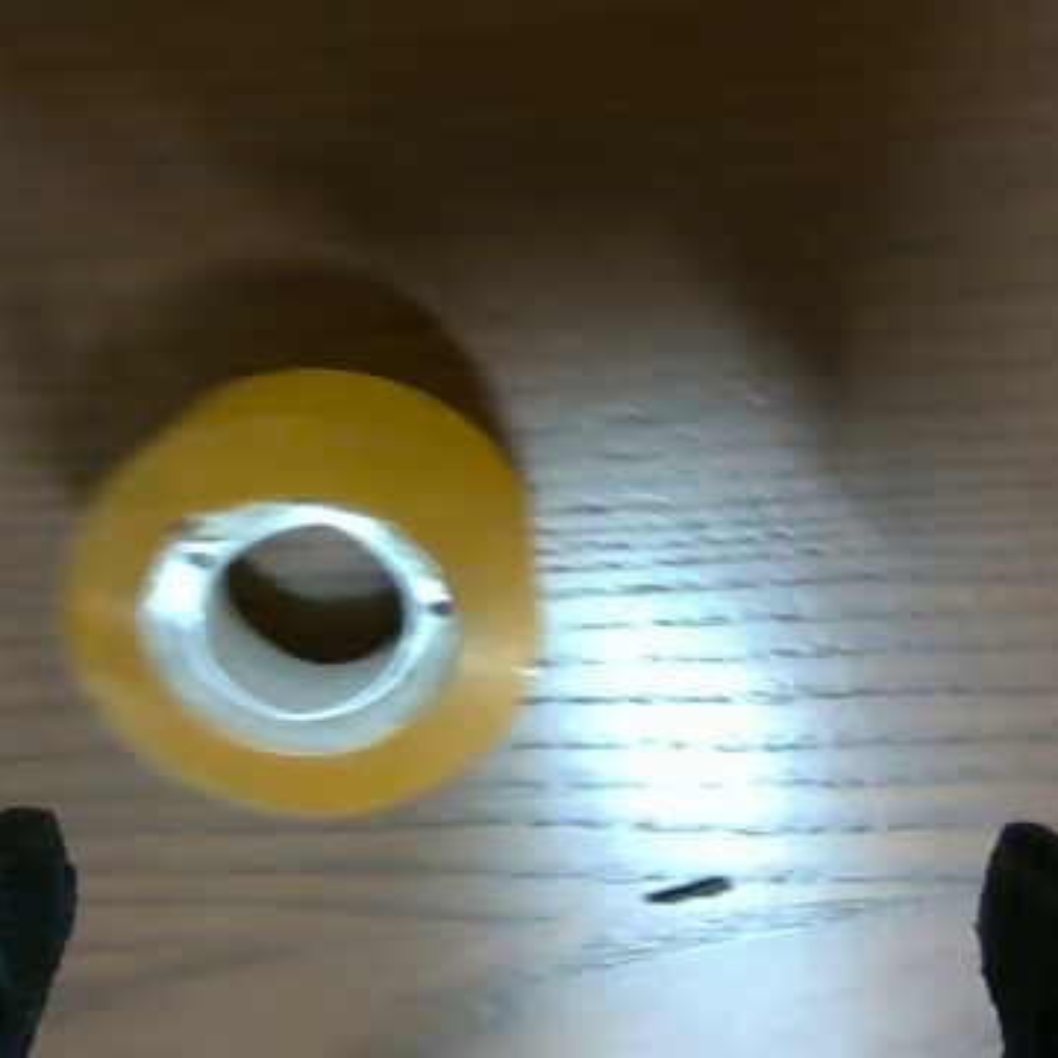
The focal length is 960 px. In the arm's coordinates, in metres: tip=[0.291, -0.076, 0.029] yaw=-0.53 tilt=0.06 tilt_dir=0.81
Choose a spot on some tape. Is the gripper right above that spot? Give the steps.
Tape: pixel (312, 451)
Where the gripper would land: (508, 729)
Gap right in the picture ~ -0.021 m
Gap up in the picture ~ 0.035 m
Picture right, in the arm's axes = (cos(yaw), sin(yaw)) = (cos(-0.53), sin(-0.53)) = (0.863, -0.506)
Picture up, in the arm's axes = (-sin(yaw), cos(yaw)) = (0.506, 0.863)
Move = gap right * picture right + gap up * picture up = -0.021 * (0.863, -0.506) + 0.035 * (0.506, 0.863) = (0.000, 0.041) m
Goal = tip + move = (0.291, -0.076) + (0.000, 0.041) = (0.291, -0.035) m
Length of the move = sqrt(0.000**2 + 0.041**2) = 0.041 m
Lined up (within 0.02 m)? 0.041 >= 0.02, so no
